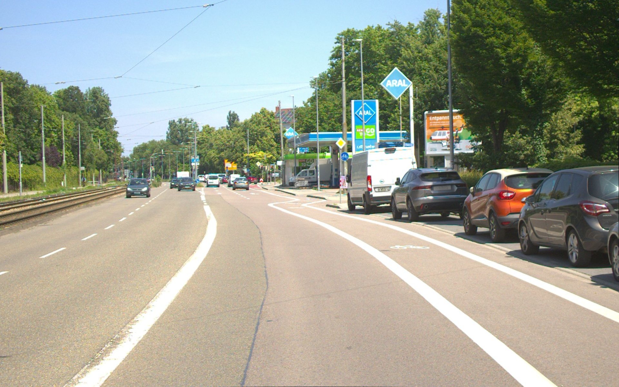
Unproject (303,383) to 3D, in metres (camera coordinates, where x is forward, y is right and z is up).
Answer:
(8.05, -0.03, -1.40)

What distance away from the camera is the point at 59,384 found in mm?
7919

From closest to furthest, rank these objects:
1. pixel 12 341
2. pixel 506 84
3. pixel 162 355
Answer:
1. pixel 162 355
2. pixel 12 341
3. pixel 506 84

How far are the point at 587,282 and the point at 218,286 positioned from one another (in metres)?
5.62

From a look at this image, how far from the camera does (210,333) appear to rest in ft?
34.4

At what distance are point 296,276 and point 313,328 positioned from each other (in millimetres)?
5466

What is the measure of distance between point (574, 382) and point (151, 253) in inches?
545

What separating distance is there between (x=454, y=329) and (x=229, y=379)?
3543 mm

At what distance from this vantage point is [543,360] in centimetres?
934

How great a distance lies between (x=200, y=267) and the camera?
17523 millimetres

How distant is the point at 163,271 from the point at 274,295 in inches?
144

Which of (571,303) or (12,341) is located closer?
(12,341)

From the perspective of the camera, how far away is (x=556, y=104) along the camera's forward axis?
38.5 m

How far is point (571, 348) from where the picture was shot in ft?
32.8

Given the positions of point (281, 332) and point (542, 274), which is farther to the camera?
point (542, 274)

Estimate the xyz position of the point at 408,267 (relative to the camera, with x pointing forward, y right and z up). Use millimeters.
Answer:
(18093, 1664, -1273)

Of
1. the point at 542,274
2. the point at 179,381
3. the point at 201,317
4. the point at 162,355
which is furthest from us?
the point at 542,274

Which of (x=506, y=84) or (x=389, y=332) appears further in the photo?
(x=506, y=84)

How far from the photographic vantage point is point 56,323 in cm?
1116

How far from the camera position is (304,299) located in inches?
525

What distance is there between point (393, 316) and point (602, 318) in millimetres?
2344

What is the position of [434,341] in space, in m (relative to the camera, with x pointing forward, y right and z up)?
(10.16, 1.17, -1.39)

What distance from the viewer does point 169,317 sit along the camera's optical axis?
11.5 m
